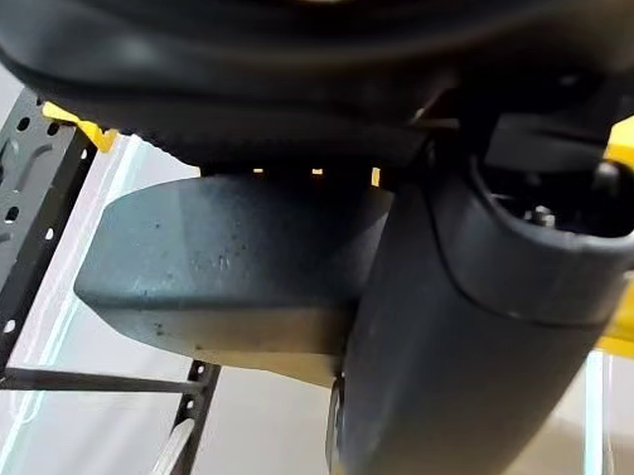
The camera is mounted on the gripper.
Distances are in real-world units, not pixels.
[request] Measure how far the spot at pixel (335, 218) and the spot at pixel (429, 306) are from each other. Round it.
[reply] about 3 cm
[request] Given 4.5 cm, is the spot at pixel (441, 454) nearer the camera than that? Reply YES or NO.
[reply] NO
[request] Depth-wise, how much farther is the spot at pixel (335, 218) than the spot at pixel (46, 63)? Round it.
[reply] about 3 cm
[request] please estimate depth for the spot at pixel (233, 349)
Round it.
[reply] about 9 cm
